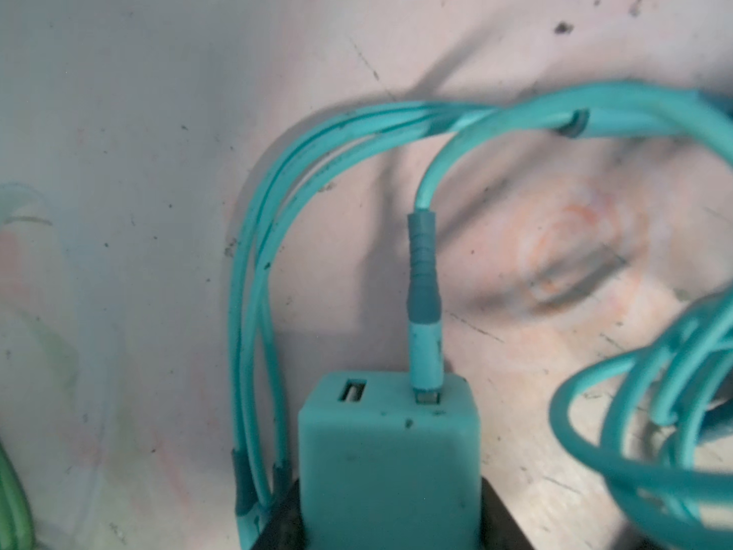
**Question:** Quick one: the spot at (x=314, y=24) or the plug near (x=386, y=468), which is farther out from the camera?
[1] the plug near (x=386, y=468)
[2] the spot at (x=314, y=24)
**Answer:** 2

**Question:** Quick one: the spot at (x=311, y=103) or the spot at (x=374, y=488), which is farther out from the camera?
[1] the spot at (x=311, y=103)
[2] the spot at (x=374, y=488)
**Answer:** 1

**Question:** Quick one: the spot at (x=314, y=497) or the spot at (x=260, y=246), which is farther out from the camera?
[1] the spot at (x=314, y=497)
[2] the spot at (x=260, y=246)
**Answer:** 2

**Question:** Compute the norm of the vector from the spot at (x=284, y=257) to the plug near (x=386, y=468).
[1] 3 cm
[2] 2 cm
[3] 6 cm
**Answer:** 3

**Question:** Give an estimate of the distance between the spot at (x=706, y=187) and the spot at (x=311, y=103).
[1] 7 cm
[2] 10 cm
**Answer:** 2

